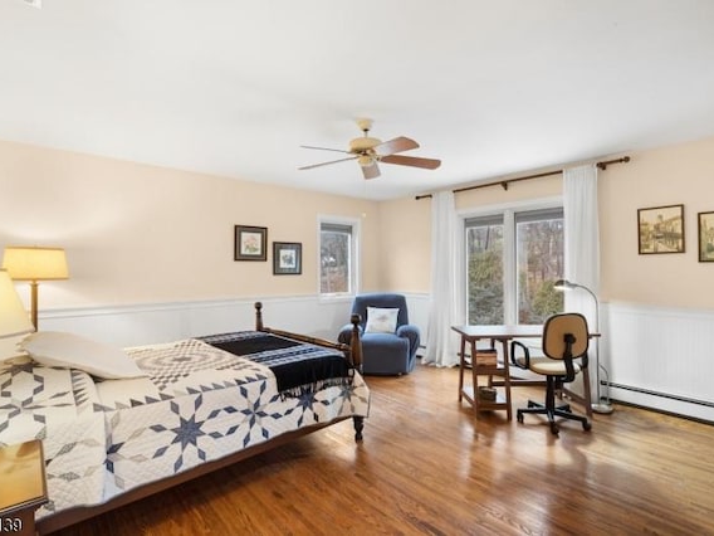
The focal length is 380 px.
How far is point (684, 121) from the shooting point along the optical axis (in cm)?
296

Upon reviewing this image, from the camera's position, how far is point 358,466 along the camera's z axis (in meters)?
2.62

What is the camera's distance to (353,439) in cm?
302

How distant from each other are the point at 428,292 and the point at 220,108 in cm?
389

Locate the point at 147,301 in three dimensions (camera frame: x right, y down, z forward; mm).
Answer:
(-2246, 357, 4047)

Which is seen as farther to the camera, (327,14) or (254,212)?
(254,212)

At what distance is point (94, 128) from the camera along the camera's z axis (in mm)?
3063

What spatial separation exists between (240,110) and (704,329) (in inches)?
169

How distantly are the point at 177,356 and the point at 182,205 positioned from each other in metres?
2.11

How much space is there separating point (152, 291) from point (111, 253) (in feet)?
1.82

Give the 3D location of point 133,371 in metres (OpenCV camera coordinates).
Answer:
(-1.35, 0.63, 2.29)

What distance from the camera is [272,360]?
2.75 m

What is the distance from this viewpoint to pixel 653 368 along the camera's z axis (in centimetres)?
360

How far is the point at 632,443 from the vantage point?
115 inches

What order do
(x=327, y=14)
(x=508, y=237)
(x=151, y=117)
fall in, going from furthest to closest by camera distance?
(x=508, y=237) → (x=151, y=117) → (x=327, y=14)

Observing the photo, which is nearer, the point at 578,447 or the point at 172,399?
the point at 172,399

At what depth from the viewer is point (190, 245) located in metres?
4.34

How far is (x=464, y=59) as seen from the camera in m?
2.11

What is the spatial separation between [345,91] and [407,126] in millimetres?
769

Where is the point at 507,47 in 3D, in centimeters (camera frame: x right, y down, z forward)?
(79, -116, 199)

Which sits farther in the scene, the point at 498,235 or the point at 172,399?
the point at 498,235

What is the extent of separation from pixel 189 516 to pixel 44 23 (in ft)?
8.61

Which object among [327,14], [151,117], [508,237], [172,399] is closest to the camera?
[327,14]
